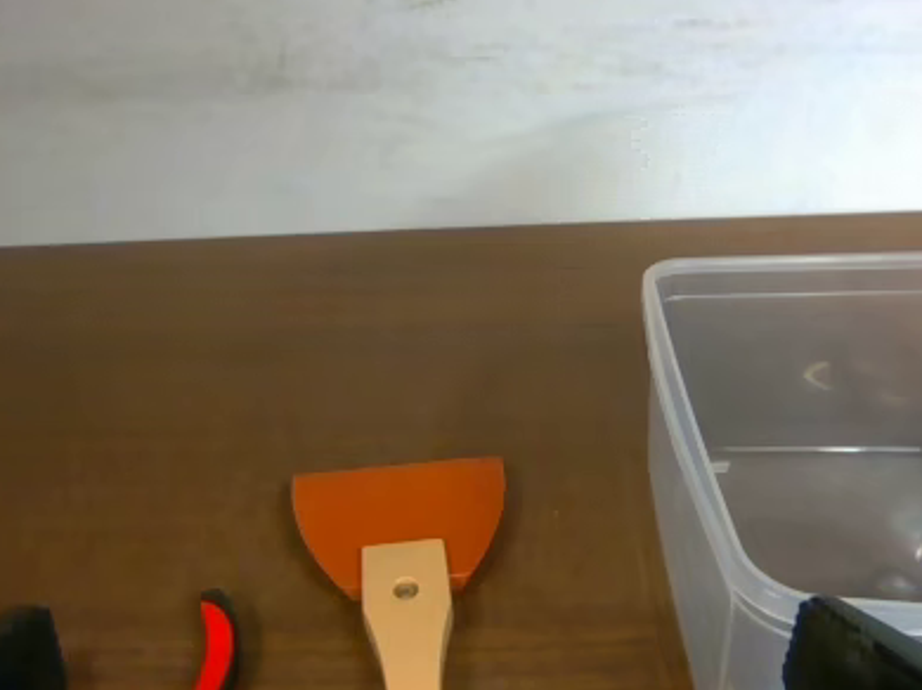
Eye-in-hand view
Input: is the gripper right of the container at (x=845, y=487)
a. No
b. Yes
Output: a
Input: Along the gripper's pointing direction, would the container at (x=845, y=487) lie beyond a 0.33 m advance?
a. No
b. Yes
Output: a
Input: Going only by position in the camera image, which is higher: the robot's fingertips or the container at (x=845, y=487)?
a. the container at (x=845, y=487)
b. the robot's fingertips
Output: a
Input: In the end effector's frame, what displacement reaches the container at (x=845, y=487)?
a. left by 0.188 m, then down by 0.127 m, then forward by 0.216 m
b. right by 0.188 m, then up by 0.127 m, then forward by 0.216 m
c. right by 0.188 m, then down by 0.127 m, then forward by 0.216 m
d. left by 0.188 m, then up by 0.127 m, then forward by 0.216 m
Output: c
